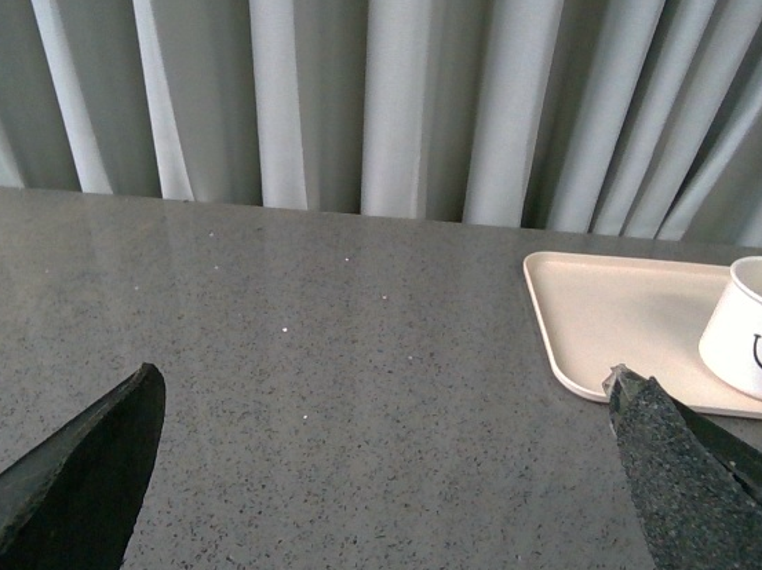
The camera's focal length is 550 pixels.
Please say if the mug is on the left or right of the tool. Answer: Right
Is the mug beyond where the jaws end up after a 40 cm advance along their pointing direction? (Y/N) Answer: N
